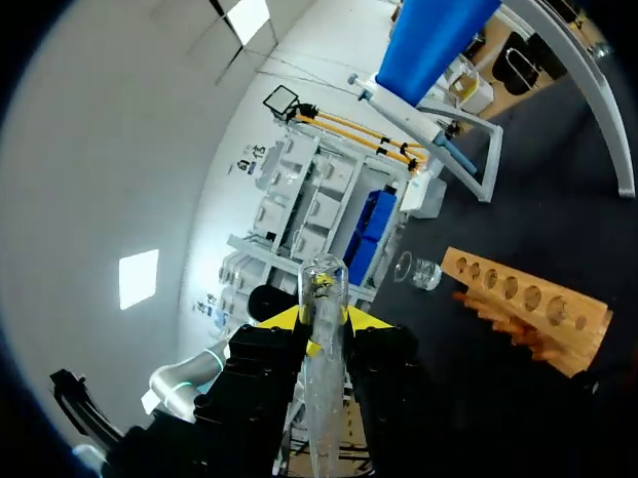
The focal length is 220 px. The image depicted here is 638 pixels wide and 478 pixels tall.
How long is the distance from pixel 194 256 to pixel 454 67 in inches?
161.90

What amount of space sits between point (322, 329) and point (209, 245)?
2.790 metres

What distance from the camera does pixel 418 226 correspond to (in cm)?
58.8

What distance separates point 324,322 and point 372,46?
3.397 metres

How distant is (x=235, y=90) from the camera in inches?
79.87

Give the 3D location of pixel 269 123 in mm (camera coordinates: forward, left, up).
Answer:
(2267, 595, 1362)

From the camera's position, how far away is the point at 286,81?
2180 millimetres

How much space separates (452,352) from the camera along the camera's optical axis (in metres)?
0.260

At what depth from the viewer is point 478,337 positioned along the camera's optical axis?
8.68 inches

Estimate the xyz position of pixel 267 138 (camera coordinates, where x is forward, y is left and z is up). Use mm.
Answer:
(2293, 608, 1162)

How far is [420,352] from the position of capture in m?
0.344

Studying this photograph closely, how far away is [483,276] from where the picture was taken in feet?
0.570

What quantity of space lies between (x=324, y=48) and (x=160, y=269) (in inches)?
139.86

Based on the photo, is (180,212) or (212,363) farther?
(180,212)

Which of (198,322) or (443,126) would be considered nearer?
(443,126)

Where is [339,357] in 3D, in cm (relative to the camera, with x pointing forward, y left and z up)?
(8.8, -0.9, -5.4)

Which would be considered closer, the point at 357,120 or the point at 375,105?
the point at 375,105

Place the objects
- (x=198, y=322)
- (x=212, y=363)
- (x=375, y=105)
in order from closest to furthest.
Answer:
(x=375, y=105) < (x=212, y=363) < (x=198, y=322)

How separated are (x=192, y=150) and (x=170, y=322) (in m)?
2.466

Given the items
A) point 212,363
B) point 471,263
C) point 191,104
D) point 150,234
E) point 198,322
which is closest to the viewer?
point 471,263

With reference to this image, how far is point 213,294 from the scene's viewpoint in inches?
101.80

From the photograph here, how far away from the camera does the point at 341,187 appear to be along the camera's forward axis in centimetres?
175.5

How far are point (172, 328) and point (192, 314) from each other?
54.2cm
